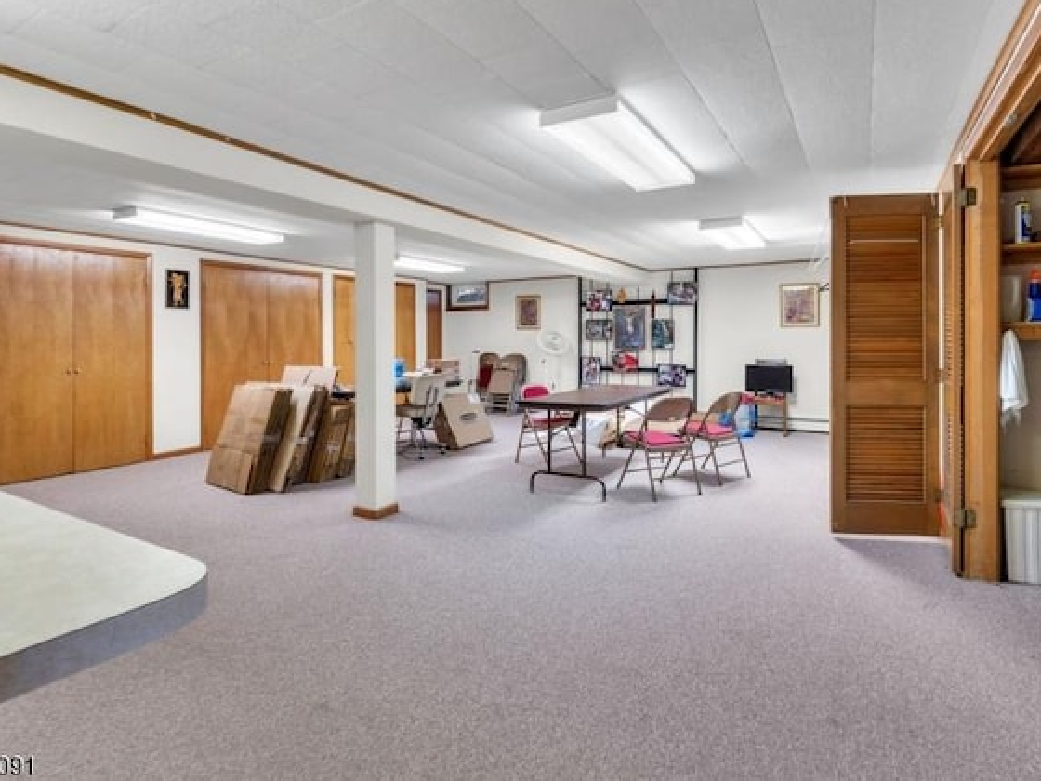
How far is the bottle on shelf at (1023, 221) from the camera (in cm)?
319.1
